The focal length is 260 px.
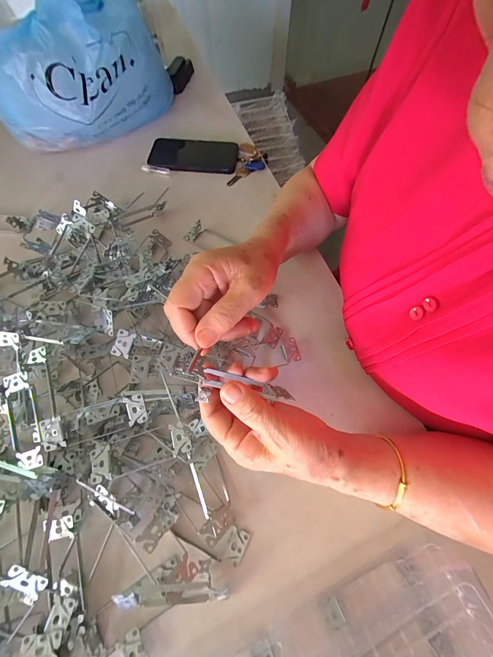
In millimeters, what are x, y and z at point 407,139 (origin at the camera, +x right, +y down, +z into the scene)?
(131, -154, 211)

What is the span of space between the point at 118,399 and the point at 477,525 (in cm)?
37.1

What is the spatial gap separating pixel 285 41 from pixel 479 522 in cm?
264.1

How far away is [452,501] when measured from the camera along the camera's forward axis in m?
0.23

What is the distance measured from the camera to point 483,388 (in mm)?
190

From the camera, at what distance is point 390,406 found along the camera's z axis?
32.4cm

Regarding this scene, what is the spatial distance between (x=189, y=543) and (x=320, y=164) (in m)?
0.48

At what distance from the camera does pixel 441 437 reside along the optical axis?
289 millimetres

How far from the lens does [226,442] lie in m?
0.23

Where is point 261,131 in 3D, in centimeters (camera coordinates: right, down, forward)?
(5.4, -68.6, 90.1)

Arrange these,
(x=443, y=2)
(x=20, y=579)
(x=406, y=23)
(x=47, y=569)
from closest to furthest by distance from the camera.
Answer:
(x=443, y=2) → (x=406, y=23) → (x=20, y=579) → (x=47, y=569)

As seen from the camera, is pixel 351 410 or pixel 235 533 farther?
pixel 351 410

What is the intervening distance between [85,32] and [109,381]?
56.0 centimetres

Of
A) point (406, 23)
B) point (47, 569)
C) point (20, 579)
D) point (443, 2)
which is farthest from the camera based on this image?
point (47, 569)

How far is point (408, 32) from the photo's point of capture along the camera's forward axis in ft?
0.66

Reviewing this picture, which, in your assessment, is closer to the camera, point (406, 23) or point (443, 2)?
point (443, 2)

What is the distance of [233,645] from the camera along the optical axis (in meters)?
0.24

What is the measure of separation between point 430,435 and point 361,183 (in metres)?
0.28

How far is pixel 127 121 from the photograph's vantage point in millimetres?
521

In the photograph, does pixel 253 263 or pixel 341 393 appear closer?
pixel 253 263

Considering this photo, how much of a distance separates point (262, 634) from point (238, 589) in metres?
0.04

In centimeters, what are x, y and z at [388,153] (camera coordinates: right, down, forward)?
(12.3, -15.2, 22.5)

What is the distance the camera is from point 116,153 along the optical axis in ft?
1.78
